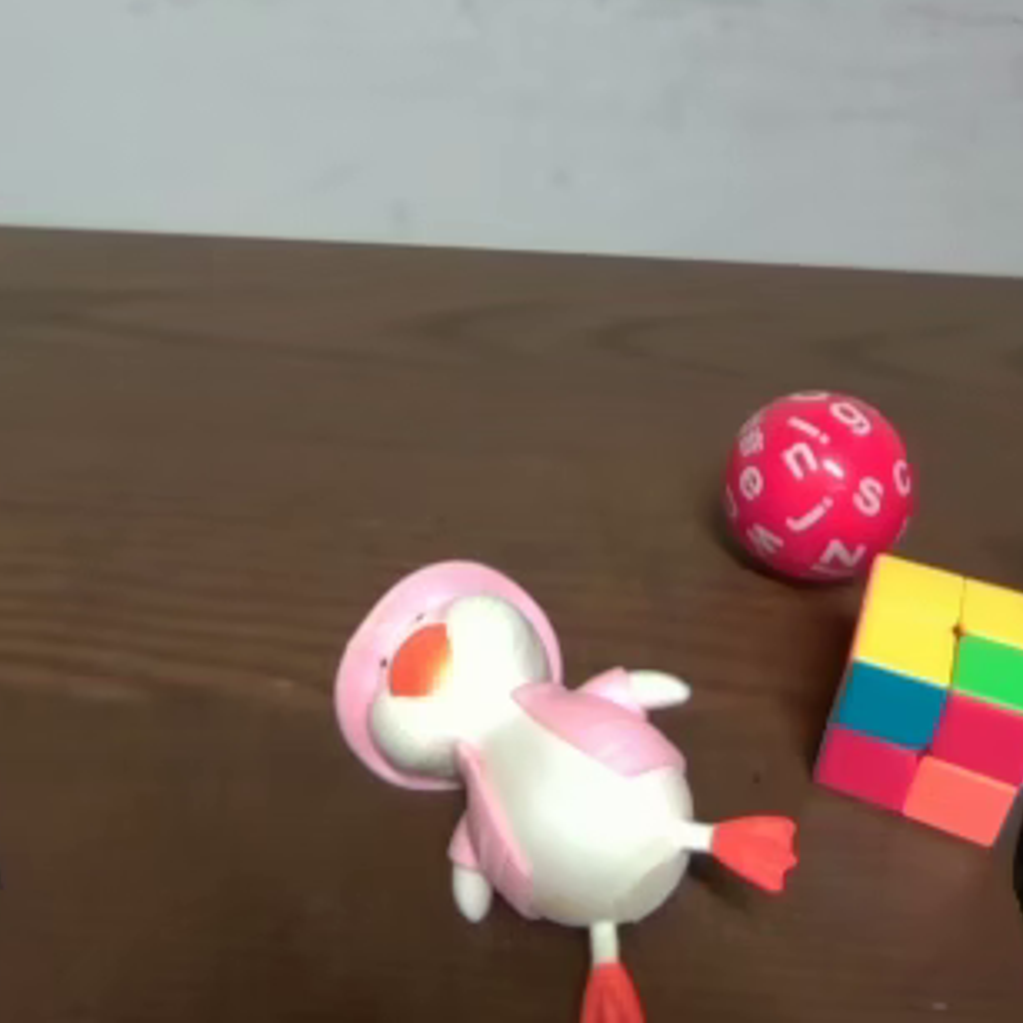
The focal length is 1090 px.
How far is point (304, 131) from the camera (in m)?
0.57
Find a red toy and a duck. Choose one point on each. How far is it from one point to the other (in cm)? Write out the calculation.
Red toy: pixel (818, 478), depth: about 34.5 cm
Duck: pixel (581, 834), depth: about 24.1 cm
Gap across the image: about 11.2 cm
Depth gap = 34.5 - 24.1 = 10.4 cm
Distance = sqrt(gap across the image^2 + depth gap^2) = sqrt(11.2^2 + 10.4^2) = 15.3 cm
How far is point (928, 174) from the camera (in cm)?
57.9
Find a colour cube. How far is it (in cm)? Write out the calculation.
Location: (934, 738)
Opposite edges: (912, 817), (979, 583)
Apparent size = sqrt((979 - 912)^2 + (817 - 583)^2) = 243 px
Real size: about 6.6 cm
Distance = focal length * real size / apparent size = 1090 * 6.6 / 243 = 29.6 cm
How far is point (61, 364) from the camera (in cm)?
48.4
